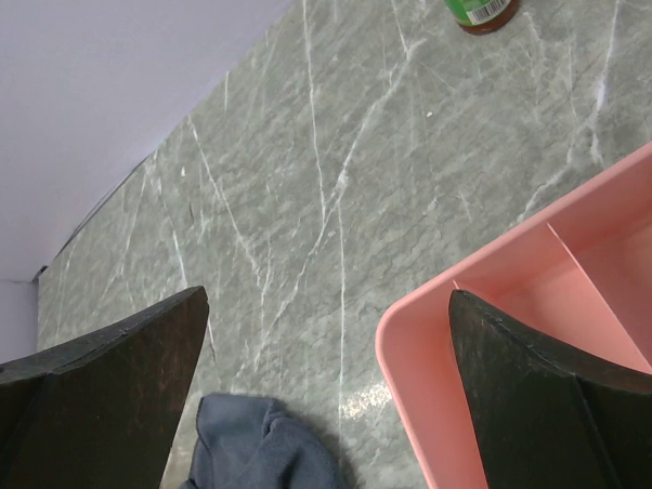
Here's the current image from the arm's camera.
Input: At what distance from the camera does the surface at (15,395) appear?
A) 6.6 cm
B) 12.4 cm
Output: A
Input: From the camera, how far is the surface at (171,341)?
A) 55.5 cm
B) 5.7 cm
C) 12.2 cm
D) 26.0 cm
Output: C
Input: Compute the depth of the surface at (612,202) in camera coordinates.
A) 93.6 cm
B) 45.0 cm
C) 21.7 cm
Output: C
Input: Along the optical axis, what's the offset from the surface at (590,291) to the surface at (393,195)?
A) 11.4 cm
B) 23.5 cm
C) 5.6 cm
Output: A
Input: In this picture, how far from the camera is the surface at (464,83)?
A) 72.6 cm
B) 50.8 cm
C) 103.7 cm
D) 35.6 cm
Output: D
